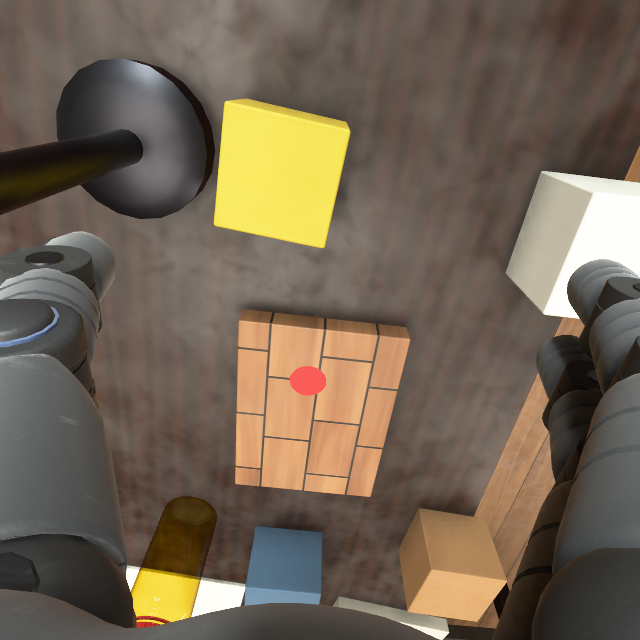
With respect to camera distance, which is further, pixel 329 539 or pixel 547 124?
pixel 329 539

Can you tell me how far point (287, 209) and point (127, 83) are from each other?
0.447 feet

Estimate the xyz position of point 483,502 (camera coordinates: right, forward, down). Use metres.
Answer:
(0.637, 1.638, 0.711)

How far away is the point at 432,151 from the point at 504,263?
120 millimetres

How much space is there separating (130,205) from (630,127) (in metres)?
0.387

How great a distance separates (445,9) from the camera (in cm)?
28.9

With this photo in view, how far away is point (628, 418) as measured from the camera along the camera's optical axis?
6.9cm

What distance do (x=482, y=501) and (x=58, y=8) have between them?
182.1 centimetres

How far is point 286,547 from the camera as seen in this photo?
539 mm

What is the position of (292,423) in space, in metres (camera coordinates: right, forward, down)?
(-0.029, 0.442, 0.109)

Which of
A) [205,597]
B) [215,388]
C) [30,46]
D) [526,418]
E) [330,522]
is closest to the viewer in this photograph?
[30,46]

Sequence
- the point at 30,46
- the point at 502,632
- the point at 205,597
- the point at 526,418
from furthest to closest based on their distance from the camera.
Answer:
the point at 526,418, the point at 205,597, the point at 30,46, the point at 502,632

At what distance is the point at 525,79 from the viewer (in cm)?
30.7

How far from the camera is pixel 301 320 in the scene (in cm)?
39.6

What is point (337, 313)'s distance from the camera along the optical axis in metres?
0.404

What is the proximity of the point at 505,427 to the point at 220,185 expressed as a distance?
39.2 cm

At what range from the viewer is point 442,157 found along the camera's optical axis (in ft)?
1.097

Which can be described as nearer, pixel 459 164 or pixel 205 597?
pixel 459 164

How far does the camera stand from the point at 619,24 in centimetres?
29.0

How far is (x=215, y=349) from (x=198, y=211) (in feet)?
0.460

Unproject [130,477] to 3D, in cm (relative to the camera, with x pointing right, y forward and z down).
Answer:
(-23.5, 52.3, 19.6)

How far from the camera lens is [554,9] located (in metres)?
0.287

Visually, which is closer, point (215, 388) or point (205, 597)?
point (215, 388)
